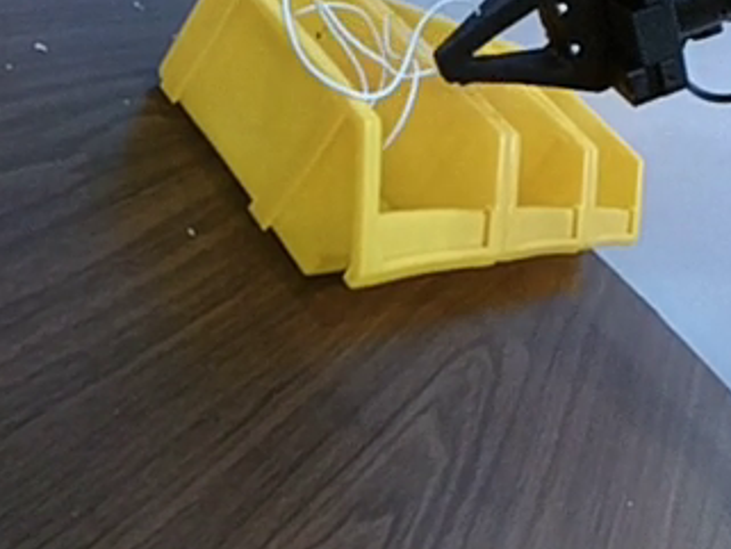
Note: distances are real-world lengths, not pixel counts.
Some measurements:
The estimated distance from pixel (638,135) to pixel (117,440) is 52.9 cm.
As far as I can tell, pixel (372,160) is 29.6 cm from the camera.
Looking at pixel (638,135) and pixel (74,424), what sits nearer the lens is pixel (74,424).
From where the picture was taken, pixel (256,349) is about 28.1 cm away.
